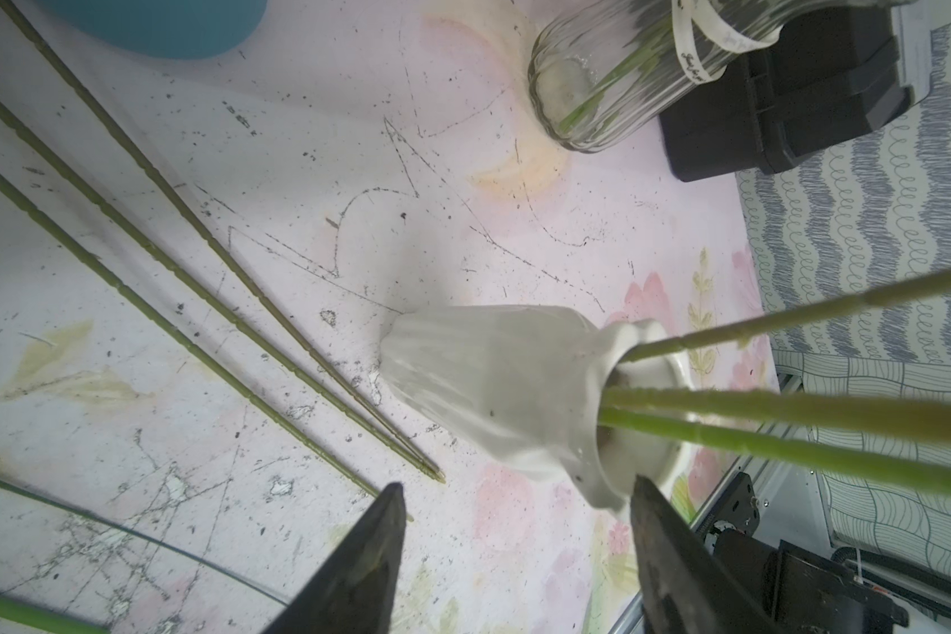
What would it take, sideways and vertically, for the arm to point at the white vase at (506, 373)? Answer in cm. Reply in plain English.
Answer: 0.4 centimeters to the left and 0.9 centimeters up should do it.
